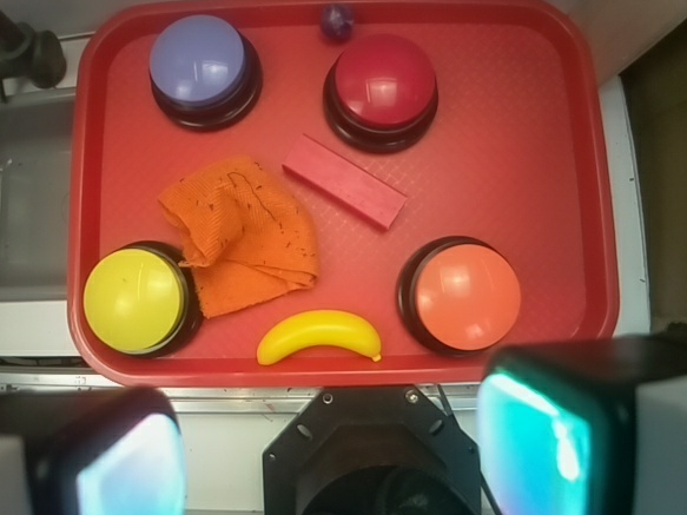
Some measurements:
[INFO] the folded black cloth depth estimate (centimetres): Folded black cloth not visible.
[INFO] pixel (288, 369) camera range (centimetres): 28.1
[INFO] red block pixel: (343, 183)
[INFO] pixel of the red-domed button: (385, 86)
[INFO] distance the yellow-domed button located at (137, 298) to pixel (460, 233) (centimetres): 24.3
